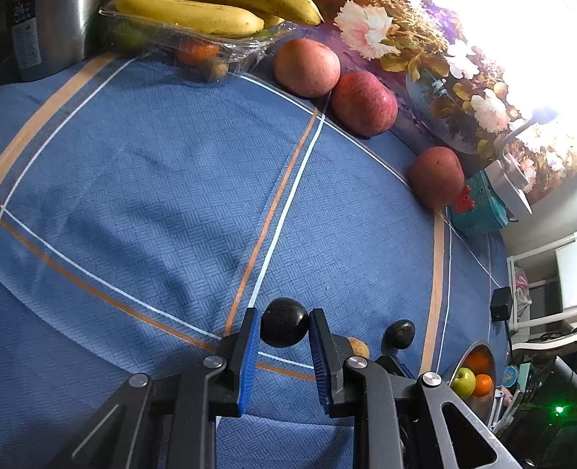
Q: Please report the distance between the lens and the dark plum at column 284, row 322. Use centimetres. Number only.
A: 11.8
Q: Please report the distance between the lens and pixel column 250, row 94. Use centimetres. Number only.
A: 21.1
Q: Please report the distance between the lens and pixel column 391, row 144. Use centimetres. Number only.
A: 30.1
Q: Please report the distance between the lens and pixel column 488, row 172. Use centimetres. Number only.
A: 27.2
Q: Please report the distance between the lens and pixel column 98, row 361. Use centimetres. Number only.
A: 9.8
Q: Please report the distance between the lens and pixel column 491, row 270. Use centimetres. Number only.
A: 38.2
